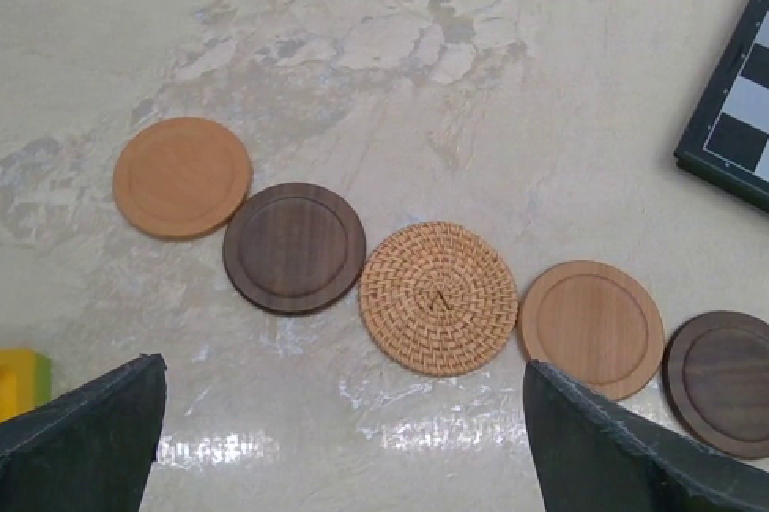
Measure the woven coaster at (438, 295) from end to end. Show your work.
True size: about 9.9 cm
Endpoints: (381, 243), (494, 356)
Size in the image = sqrt((494 - 381)^2 + (356 - 243)^2) = 160 px
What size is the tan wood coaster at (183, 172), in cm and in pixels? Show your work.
True size: about 8.9 cm
Endpoints: (114, 178), (251, 178)
Size in the image = 251 - 114 = 137 px
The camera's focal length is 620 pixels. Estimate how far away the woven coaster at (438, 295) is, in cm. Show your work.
Depth = focal length * true size / size in the image = 620 * 9.9 / 160 = 38.4 cm
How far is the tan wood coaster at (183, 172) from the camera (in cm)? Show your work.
Depth = focal length * true size / size in the image = 620 * 8.9 / 137 = 40.3 cm
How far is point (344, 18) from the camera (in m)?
0.461
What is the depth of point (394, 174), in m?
0.416
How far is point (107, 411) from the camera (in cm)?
11.4
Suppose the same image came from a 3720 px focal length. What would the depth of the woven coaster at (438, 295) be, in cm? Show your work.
Depth = focal length * true size / size in the image = 3720 * 9.9 / 160 = 230.2 cm
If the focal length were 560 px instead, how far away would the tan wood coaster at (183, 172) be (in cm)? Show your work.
Depth = focal length * true size / size in the image = 560 * 8.9 / 137 = 36.4 cm
